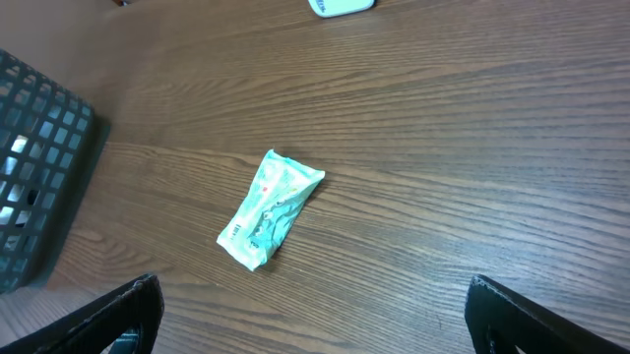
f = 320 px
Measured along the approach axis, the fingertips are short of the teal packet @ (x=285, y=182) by 22.8 cm.
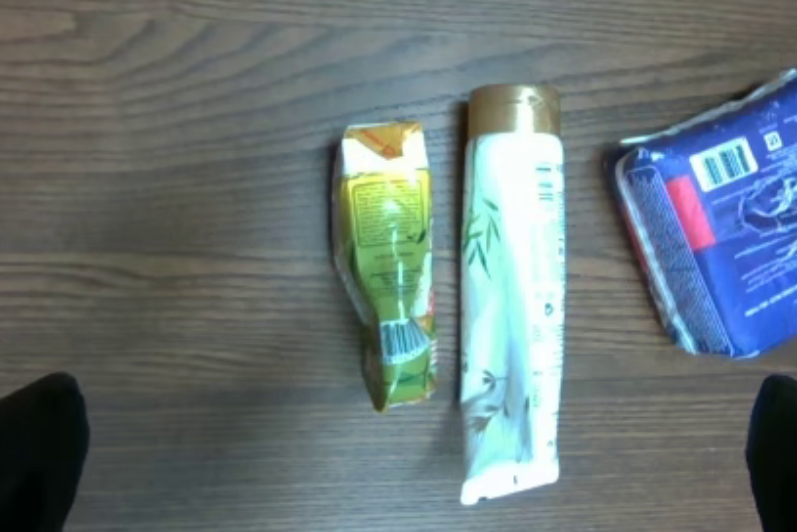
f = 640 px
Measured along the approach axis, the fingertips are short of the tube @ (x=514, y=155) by 21.3 cm.
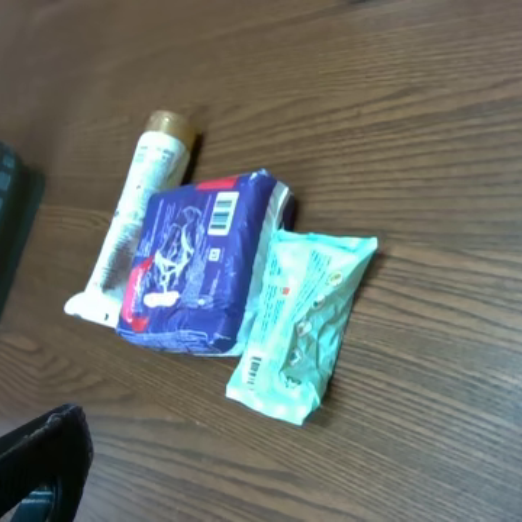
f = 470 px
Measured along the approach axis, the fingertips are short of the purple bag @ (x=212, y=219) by 24.4 cm.
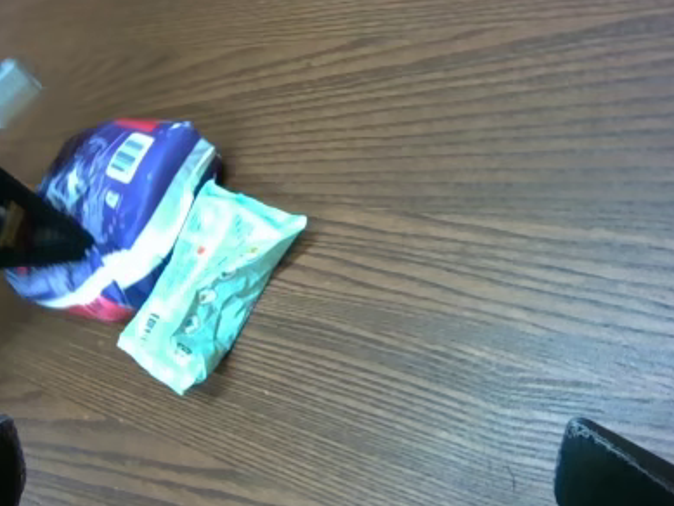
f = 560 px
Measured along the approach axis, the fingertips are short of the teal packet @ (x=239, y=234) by 23.1 cm.
